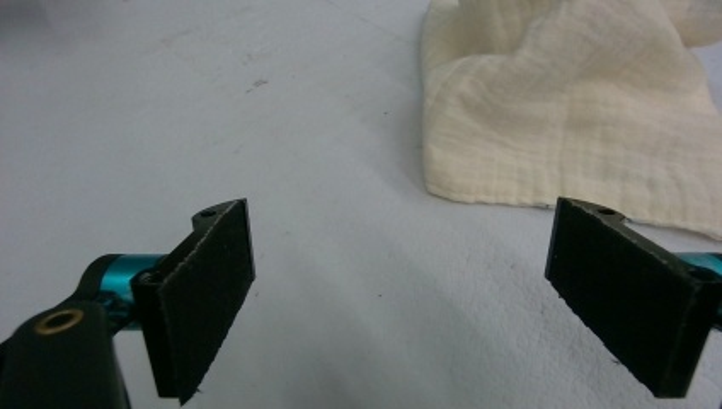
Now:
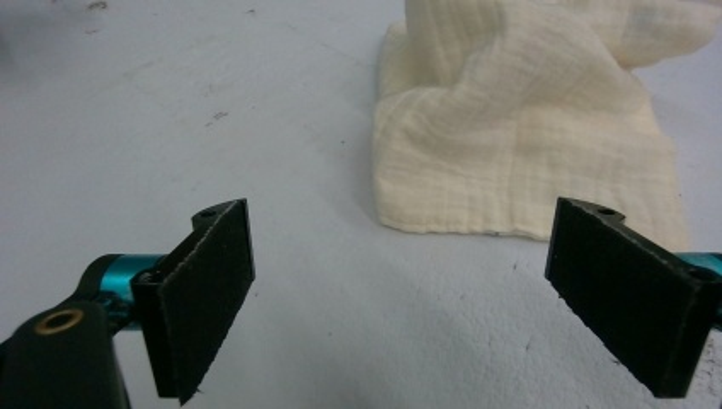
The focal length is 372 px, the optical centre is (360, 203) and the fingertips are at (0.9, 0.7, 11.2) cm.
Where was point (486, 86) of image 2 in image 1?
[549, 53]
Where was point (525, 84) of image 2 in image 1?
[586, 54]
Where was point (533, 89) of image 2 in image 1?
[592, 61]
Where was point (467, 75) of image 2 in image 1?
[530, 41]
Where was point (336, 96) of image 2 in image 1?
[377, 69]
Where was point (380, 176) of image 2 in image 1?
[431, 142]
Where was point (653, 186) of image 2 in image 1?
[710, 166]
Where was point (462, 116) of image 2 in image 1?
[521, 84]
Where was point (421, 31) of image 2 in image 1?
out of view
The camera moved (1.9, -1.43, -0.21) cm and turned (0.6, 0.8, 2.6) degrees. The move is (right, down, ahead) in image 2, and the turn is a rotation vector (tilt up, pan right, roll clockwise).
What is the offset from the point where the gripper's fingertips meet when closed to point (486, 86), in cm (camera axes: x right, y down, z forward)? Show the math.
Same point in image 1: (549, 53)
Lens distortion: small
Corrected for the turn = (549, 53) rotated by (-0.6, -0.8, -2.6) degrees = (535, 50)
Shift in x = 535 - 486 = 49 px
Pixels from centre = 535 - 360 = 175 px
Depth = (focal length * move right - pixels from centre * move ahead) / shift = (372 * 1.9 - 175 * (-0.21)) / 49 = (706.8 - (-36.75)) / 49 = 743.55 / 49 = 15.2 cm
Right of the camera = (x - centre x) * depth / focal length = (486 - 360) * 15.2 / 372 = 5.1 cm
Down from the camera = (y - centre y) * depth / focal length = (86 - 203) * 15.2 / 372 = -4.8 cm
From the fingertips = (right, down, depth) - fingertips = (5.1, -4.8, 15.2) - (0.9, 0.7, 11.2) = (4.2, -5.5, 4.0) cm
Is that point where the fingertips would close? no
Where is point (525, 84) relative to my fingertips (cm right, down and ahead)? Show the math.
Same point in image 1: (586, 54)
Lens distortion: small
Corrected for the turn = (586, 54) rotated by (-0.6, -0.8, -2.6) degrees = (571, 50)
Shift in x = 571 - 525 = 46 px
Pixels from centre = 571 - 360 = 211 px
Depth = (focal length * move right - pixels from centre * move ahead) / shift = (372 * 1.9 - 211 * (-0.21)) / 46 = (706.8 - (-44.31)) / 46 = 751.11 / 46 = 16.3 cm
Right of the camera = (x - centre x) * depth / focal length = (525 - 360) * 16.3 / 372 = 7.2 cm
Down from the camera = (y - centre y) * depth / focal length = (84 - 203) * 16.3 / 372 = -5.2 cm
From the fingertips = (right, down, depth) - fingertips = (7.2, -5.2, 16.3) - (0.9, 0.7, 11.2) = (6.3, -5.9, 5.1) cm
Is that point where the fingertips would close? no
